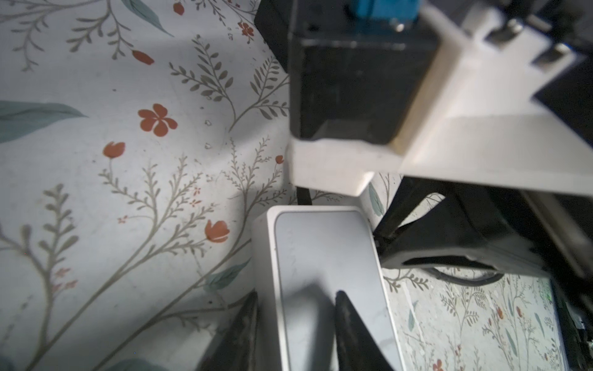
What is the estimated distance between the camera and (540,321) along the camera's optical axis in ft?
0.921

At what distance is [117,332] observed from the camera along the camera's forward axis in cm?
7.4

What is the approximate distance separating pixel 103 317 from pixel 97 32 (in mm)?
123

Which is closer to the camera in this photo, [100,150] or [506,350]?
[100,150]

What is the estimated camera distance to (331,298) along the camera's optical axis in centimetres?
9.7

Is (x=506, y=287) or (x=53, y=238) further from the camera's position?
(x=506, y=287)

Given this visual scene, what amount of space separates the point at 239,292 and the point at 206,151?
0.070 meters

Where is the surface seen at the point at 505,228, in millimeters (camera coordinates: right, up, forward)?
(71, -14, 71)

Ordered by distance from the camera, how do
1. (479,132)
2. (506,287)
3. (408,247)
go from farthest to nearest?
1. (506,287)
2. (408,247)
3. (479,132)

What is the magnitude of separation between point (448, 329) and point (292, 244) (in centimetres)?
17.1

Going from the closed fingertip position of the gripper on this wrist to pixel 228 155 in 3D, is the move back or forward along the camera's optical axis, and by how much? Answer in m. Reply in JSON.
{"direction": "forward", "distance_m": 0.026}

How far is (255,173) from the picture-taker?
125mm

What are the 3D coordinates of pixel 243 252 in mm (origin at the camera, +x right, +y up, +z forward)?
(-27, -32, 106)

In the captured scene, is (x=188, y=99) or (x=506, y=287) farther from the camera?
(x=506, y=287)

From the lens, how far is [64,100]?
8.8 centimetres

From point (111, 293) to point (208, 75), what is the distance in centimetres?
11.6

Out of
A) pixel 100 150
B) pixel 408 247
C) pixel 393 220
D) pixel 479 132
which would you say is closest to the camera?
pixel 479 132

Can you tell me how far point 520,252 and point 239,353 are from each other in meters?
0.103

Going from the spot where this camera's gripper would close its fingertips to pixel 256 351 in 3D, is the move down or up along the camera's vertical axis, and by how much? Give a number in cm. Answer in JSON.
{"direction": "down", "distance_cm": 2.0}

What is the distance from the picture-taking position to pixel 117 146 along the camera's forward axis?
9.3 cm

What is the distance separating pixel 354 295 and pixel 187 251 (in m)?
0.083

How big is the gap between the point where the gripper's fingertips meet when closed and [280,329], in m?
0.014

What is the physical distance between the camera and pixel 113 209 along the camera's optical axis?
8.5 cm

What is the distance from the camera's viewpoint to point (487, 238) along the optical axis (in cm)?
7.5

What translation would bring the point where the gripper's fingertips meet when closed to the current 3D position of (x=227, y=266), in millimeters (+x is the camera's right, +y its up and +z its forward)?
(-32, 14, 6)

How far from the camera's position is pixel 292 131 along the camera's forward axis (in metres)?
0.058

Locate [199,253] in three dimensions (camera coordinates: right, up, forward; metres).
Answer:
(-0.044, -0.029, 0.095)
